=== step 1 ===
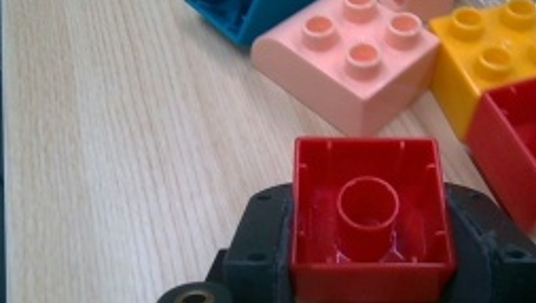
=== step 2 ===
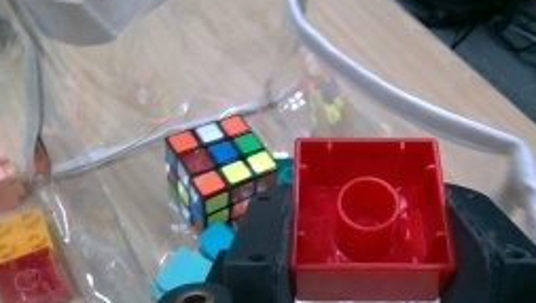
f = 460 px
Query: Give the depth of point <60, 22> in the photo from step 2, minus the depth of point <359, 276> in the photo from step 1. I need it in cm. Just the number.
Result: 13.8
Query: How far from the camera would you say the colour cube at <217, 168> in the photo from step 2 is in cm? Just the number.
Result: 30.0
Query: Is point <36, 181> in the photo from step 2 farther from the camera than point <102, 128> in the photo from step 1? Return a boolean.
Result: true
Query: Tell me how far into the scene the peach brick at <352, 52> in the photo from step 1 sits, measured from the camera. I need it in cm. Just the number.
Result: 11.9
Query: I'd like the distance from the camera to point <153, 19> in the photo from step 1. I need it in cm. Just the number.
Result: 17.2
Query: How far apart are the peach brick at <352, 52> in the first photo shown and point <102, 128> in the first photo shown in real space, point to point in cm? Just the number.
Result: 7.7
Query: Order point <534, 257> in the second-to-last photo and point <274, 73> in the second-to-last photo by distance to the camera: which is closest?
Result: point <534, 257> in the second-to-last photo
